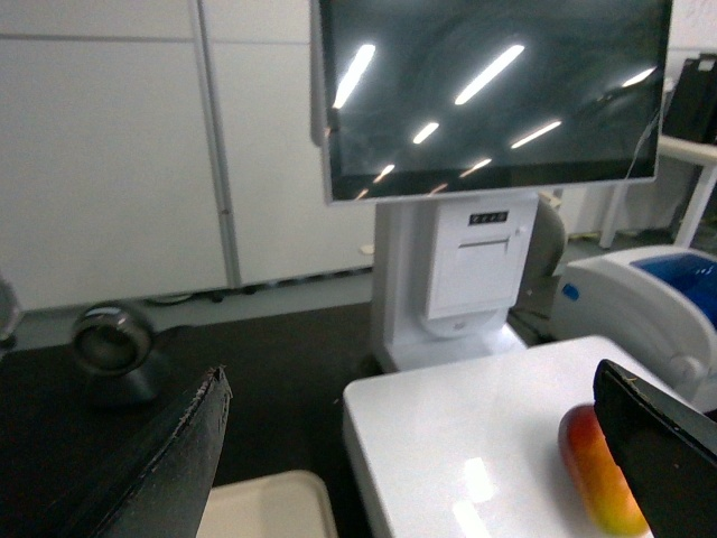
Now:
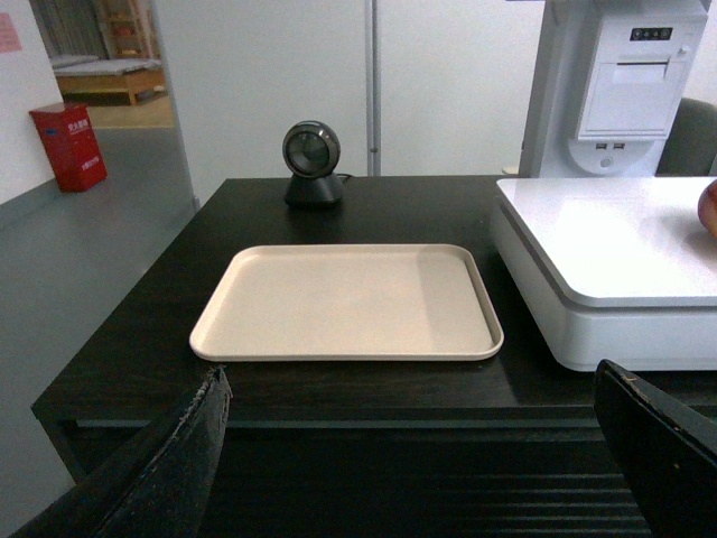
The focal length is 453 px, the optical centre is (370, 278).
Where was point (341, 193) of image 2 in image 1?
[164, 375]
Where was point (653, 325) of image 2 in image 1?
out of view
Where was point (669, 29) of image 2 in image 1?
[505, 213]
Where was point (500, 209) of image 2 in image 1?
[352, 436]
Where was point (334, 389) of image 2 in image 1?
out of view
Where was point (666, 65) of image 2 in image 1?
[506, 243]
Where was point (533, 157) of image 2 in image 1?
[384, 327]
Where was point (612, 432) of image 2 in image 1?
on the gripper
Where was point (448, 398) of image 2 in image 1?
out of view
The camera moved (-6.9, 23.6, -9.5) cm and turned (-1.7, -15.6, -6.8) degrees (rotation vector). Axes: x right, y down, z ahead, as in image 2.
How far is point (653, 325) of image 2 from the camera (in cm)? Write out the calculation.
In image 1: out of view, so can't triangulate
Estimated depth ≈ 35.5 cm
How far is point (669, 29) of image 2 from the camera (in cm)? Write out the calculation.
In image 1: (505, 213)
Lens distortion: small
Without the rotation = (505, 213) rotated by (1.7, 15.6, 6.8) degrees = (665, 216)
Disparity in y = 216 − 29 = 187 px
Pixels from centre = 216 − 278 = -62 px
Depth = (focal length × move down − pixels from centre × move ahead) ÷ disparity = (453 × 23.6 − (-62) × (-9.5)) ÷ 187 = (10690.8 − 589) ÷ 187 = 10101.8 ÷ 187 = 54.0 cm
